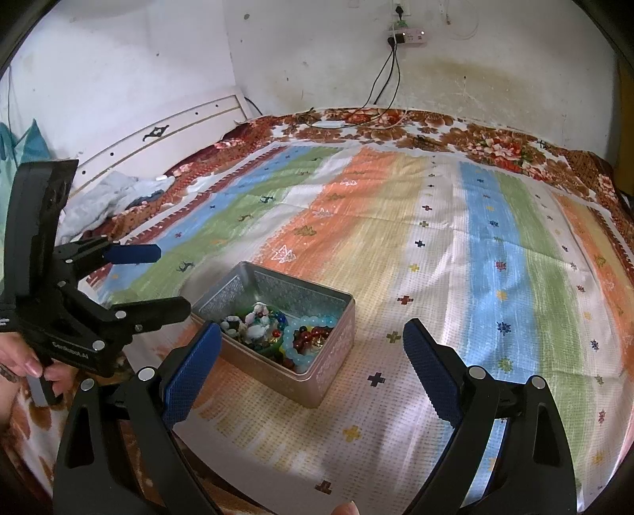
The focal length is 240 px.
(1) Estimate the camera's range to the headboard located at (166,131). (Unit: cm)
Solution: 84.0
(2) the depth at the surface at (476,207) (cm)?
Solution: 40.8
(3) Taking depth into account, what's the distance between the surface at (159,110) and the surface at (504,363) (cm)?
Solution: 135.5
